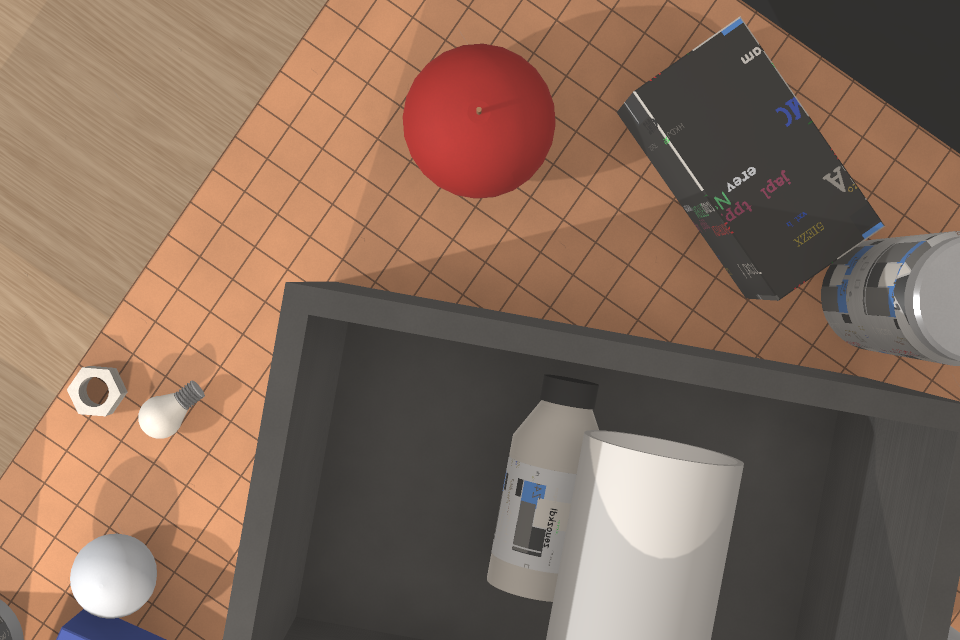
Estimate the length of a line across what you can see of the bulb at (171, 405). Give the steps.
Physical size ≈ 3.8 cm
Edge pixels: (145, 432), (195, 382)
Size in pixels = √((195 - 145)² + (432 - 382)²) = 71 px
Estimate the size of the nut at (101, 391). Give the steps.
Physical size ≈ 3.2 cm
Edge pixels: (67, 391), (126, 391)
Size in pixels = 126 - 67 = 59 px
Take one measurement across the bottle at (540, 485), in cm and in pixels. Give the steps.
Physical size ≈ 11.5 cm
Edge pixels: (512, 593), (570, 378)
Size in pixels = √((570 - 512)² + (593 - 378)²) = 223 px
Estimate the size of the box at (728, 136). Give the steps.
Physical size ≈ 12.5 cm
Edge pixels: (676, 61), (821, 270)
Size in pixels = √((821 - 676)² + (270 - 61)²) = 254 px
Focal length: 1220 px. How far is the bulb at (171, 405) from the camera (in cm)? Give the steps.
Distance from the camera = focal length × physical size / size in pixels = 1220 × 3.8 / 71 = 65.3 cm
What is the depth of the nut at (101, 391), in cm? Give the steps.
Distance from the camera = focal length × physical size / size in pixels = 1220 × 3.2 / 59 = 66.2 cm
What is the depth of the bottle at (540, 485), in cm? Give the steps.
Distance from the camera = focal length × physical size / size in pixels = 1220 × 11.5 / 223 = 62.9 cm
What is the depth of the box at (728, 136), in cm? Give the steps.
Distance from the camera = focal length × physical size / size in pixels = 1220 × 12.5 / 254 = 60.0 cm
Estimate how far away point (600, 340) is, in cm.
50.8
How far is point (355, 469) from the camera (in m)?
0.678
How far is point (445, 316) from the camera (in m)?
0.508
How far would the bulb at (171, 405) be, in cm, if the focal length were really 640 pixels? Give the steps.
Distance from the camera = focal length × physical size / size in pixels = 640 × 3.8 / 71 = 34.3 cm
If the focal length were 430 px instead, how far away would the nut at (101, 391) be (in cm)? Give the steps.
Distance from the camera = focal length × physical size / size in pixels = 430 × 3.2 / 59 = 23.3 cm
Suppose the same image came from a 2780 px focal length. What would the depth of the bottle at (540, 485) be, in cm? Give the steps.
Distance from the camera = focal length × physical size / size in pixels = 2780 × 11.5 / 223 = 143.4 cm
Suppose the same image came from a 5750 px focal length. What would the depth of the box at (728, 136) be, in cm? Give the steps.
Distance from the camera = focal length × physical size / size in pixels = 5750 × 12.5 / 254 = 283.0 cm
